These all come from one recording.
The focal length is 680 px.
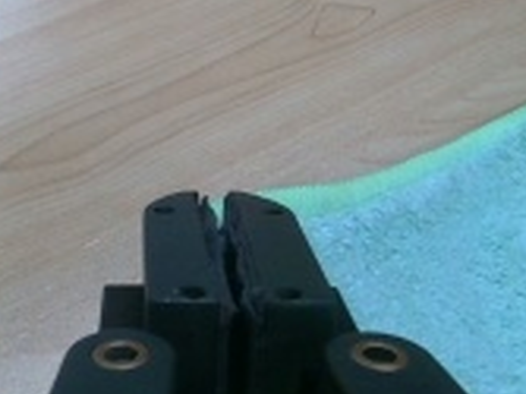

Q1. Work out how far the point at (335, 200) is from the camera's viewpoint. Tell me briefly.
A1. Roughly 220 mm from the viewpoint.

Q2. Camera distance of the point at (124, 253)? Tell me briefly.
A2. Depth: 193 mm.

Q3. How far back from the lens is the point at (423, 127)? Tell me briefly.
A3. 246 mm.

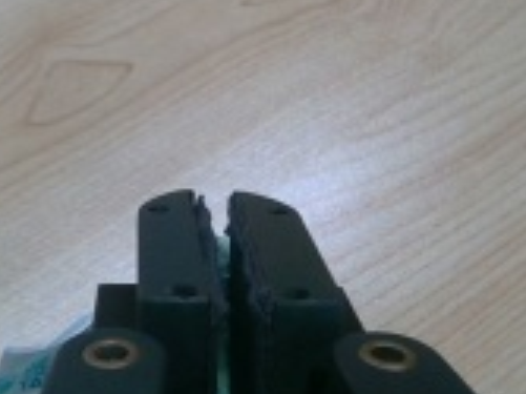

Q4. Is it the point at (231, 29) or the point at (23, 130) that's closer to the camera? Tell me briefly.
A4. Looks like the point at (23, 130).

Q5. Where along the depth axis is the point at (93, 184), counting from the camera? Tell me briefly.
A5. Estimated at 156 mm.

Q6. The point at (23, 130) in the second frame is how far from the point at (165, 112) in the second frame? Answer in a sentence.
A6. I get 35 mm.

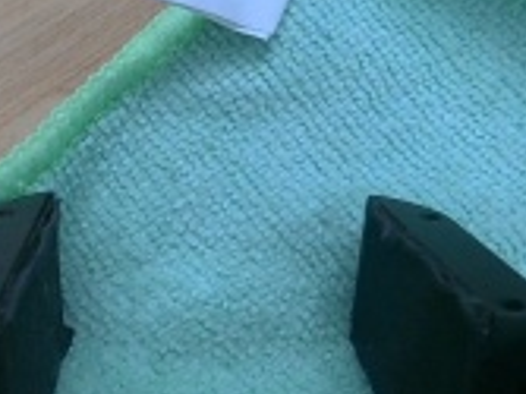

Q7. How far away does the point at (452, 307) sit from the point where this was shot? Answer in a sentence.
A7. It's roughly 77 mm from the lens.

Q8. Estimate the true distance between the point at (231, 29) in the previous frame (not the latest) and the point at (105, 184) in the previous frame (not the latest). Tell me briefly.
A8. Around 57 mm, point to point.

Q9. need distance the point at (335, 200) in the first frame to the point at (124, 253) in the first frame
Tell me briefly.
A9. Straight line: 69 mm.

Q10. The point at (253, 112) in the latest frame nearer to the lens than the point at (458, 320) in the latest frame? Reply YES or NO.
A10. NO.

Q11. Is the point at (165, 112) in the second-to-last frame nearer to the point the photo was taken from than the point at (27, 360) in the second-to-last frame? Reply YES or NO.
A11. NO.

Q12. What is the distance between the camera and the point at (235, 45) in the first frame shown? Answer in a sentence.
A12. The depth is 249 mm.

